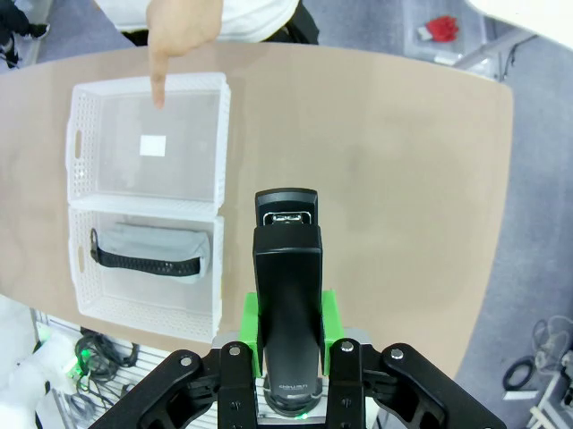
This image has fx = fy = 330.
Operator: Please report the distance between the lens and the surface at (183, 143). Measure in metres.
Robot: 0.516 metres
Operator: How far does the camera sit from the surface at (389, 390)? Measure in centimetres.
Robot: 9.1 centimetres
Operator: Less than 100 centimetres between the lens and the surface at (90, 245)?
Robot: yes
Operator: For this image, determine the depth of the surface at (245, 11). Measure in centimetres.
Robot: 42.4 centimetres
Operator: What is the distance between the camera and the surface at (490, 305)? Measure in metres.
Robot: 1.330 metres
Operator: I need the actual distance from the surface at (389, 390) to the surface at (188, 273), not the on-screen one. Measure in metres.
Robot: 0.427 metres
